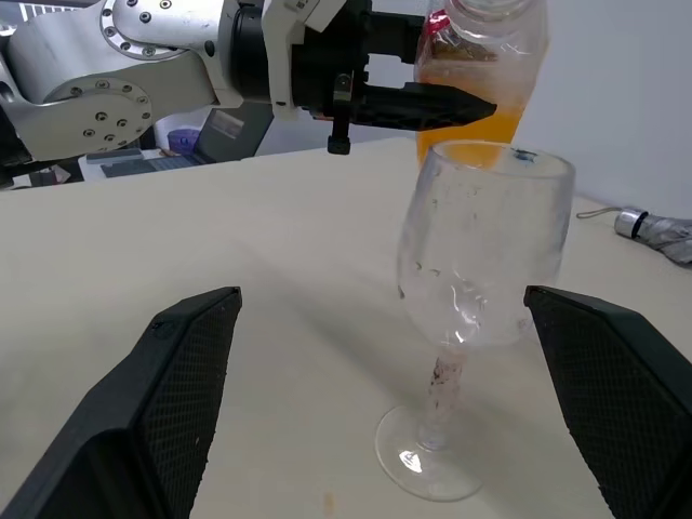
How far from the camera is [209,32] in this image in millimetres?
223

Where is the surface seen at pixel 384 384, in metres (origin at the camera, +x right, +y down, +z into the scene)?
(0.031, 0.087, 0.296)

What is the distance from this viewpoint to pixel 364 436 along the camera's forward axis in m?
0.26

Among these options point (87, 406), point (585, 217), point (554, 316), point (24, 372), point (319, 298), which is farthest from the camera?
point (585, 217)

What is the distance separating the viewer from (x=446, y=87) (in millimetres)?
231

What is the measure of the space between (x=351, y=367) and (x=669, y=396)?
0.26 m

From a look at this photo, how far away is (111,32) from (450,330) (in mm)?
235

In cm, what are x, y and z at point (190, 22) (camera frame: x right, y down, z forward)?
(-7.9, -12.5, 22.4)

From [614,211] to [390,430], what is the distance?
1.740 feet

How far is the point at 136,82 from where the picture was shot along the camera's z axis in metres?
0.23

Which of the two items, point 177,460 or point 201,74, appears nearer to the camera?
point 177,460

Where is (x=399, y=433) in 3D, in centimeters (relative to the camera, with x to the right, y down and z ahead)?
(3.6, 10.7, 26.1)

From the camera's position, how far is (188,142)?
4.007 feet

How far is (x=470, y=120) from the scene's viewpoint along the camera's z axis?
0.787ft

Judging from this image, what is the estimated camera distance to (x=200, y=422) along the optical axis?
75mm

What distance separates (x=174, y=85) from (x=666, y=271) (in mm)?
517

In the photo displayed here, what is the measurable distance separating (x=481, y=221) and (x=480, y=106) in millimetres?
104

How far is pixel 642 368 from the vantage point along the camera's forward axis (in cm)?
6.6

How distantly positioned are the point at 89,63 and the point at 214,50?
6.6 cm

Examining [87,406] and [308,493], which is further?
[308,493]

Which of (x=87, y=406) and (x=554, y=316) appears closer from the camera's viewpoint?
(x=87, y=406)

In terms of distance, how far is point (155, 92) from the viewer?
9.53 inches

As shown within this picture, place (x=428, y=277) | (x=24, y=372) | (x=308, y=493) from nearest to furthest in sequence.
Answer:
(x=428, y=277), (x=308, y=493), (x=24, y=372)
